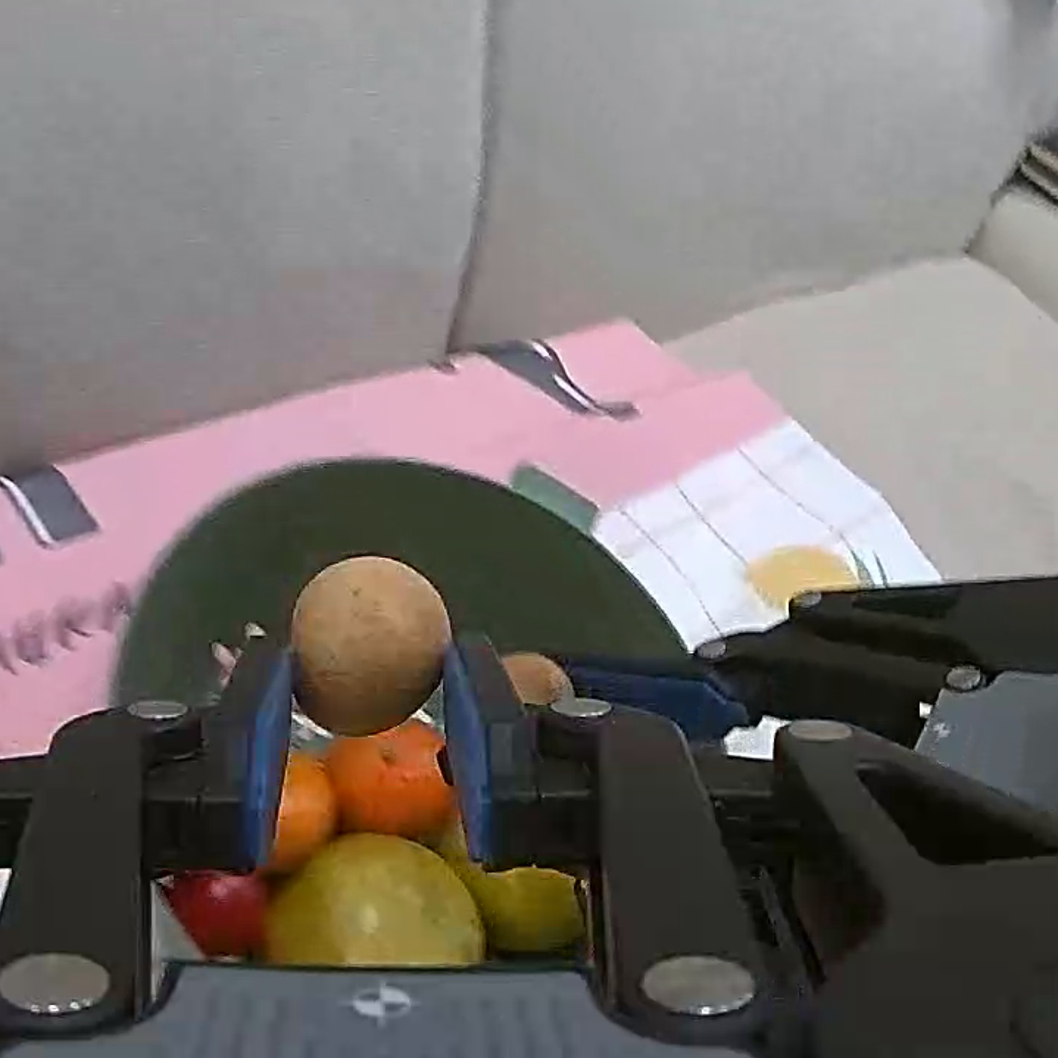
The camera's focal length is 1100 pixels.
**Moving straight at a fixed speed, which of the round brown fruit seen at (x=370, y=626) or the yellow fruit seen at (x=370, y=898) would take the camera fewer seconds to touch?**
the round brown fruit

**Which wording, closer to or farther from, turns 'the yellow fruit seen at (x=370, y=898) is ___ the lens than the round brown fruit seen at (x=370, y=626)' into a correct statement?**
farther from

